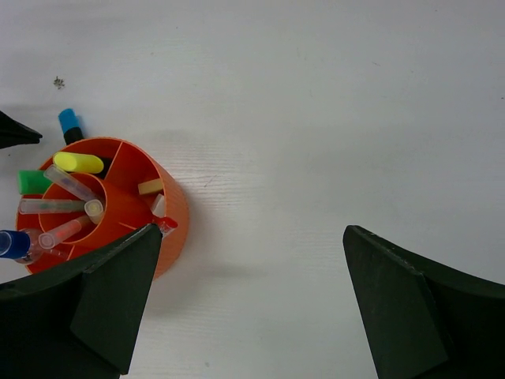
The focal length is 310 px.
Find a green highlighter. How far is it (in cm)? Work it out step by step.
Position in the image: (32, 181)
Opposite edges: (34, 170), (34, 193)
Size in pixels = 193 - 170 = 23 px
Real size ≈ 2.2 cm
Distance from the camera = focal length * real size / size in pixels = 310 * 2.2 / 23 = 29.7 cm
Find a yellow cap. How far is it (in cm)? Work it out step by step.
Position in the image: (72, 162)
Opposite edges: (53, 160), (104, 164)
Size in pixels = sqrt((104 - 53)^2 + (164 - 160)^2) = 51 px
Real size ≈ 4.2 cm
Distance from the camera = focal length * real size / size in pixels = 310 * 4.2 / 51 = 25.5 cm
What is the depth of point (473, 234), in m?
0.327
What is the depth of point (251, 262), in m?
0.346
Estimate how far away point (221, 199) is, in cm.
36.8
